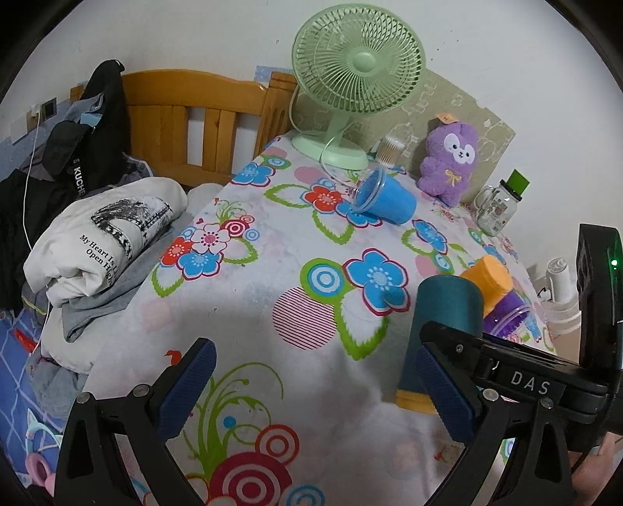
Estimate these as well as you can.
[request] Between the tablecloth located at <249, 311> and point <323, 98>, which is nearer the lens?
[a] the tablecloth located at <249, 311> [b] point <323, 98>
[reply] a
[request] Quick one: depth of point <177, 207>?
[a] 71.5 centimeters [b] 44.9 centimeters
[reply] b
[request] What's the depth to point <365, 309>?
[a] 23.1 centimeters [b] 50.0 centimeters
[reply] a
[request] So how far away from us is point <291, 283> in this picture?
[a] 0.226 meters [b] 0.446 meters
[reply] a
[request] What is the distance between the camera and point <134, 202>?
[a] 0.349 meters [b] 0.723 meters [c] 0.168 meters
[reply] a
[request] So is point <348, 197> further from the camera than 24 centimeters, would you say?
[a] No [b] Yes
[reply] b
